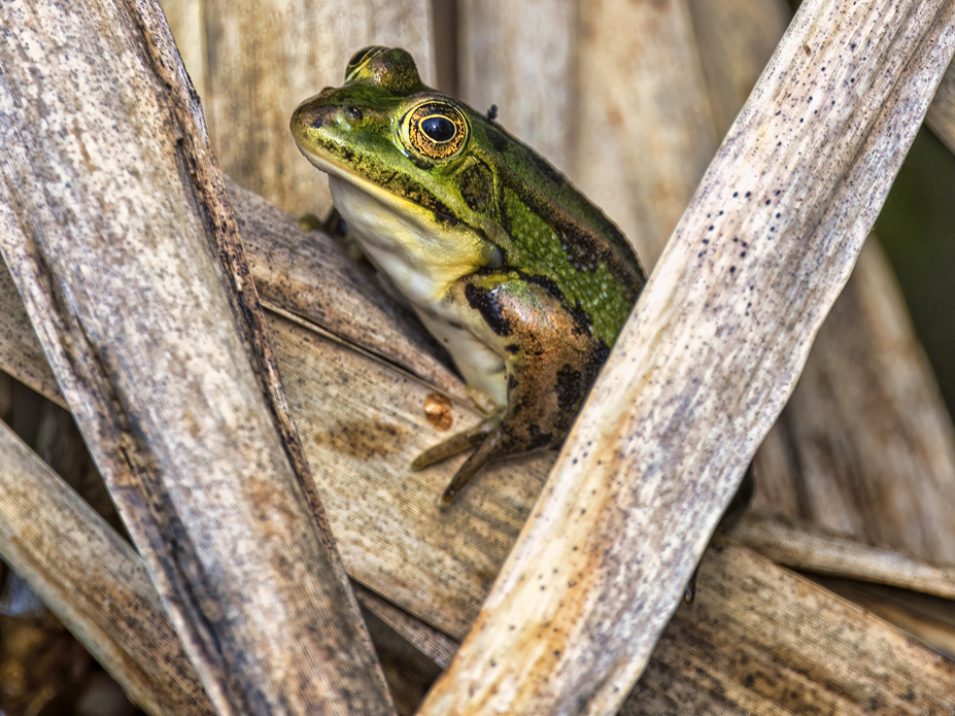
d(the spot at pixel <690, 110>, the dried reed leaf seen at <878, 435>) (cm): 4.5
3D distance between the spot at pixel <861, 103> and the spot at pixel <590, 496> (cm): 3.5
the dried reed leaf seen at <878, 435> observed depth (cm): 12.1
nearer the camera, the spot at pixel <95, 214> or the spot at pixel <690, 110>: spot at pixel <95, 214>
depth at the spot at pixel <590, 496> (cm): 6.7
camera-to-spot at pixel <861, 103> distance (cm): 7.2
